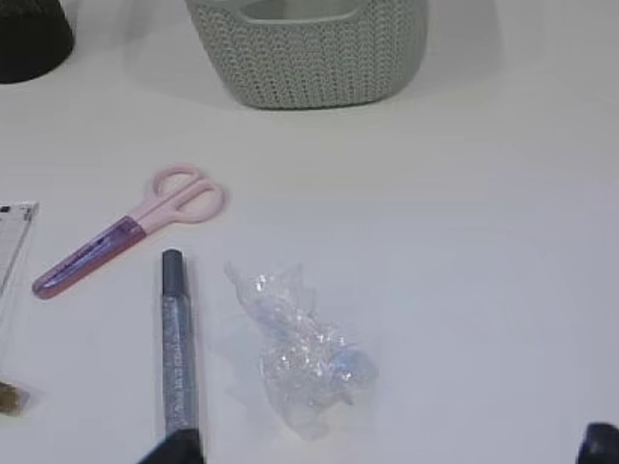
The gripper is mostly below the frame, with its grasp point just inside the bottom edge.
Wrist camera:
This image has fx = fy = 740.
**Looking at the image, how far left or right of the fingertips is the basket at (x=298, y=33)?**
Measured left/right from the fingertips, the basket at (x=298, y=33) sits 0.047 metres left.

**Looking at the image, how far left or right of the fingertips is the pink scissors?**
Measured left/right from the fingertips, the pink scissors sit 0.132 metres left.

**Along the approach direction, how far must the gripper still advance to reach the pink scissors?**
In the pointing direction, the distance still to close between the jaws and the pink scissors is 0.337 metres.

